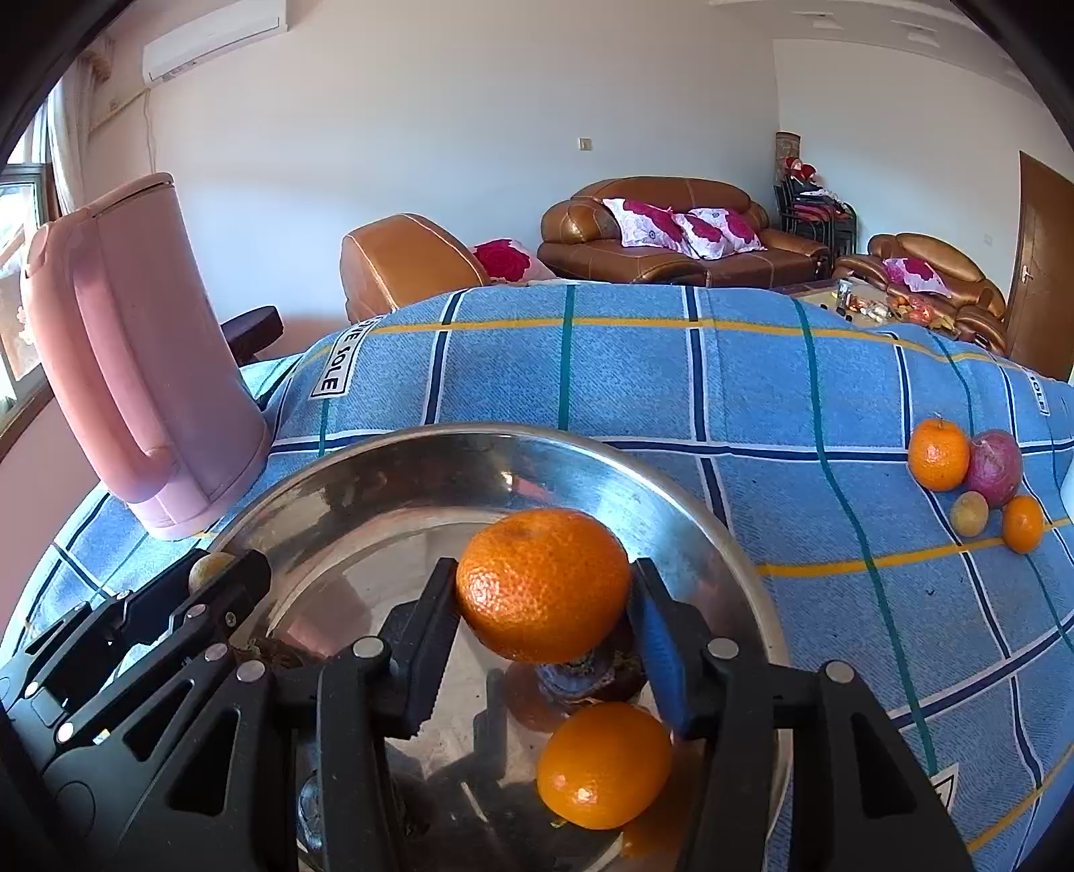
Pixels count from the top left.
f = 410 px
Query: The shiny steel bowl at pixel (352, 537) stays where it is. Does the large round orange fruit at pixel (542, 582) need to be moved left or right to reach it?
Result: Left
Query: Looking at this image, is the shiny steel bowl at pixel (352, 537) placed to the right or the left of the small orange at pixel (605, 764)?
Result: Left
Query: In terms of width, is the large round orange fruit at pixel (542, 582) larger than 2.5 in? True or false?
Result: False
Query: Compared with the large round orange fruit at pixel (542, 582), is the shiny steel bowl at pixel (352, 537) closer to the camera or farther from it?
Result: Farther
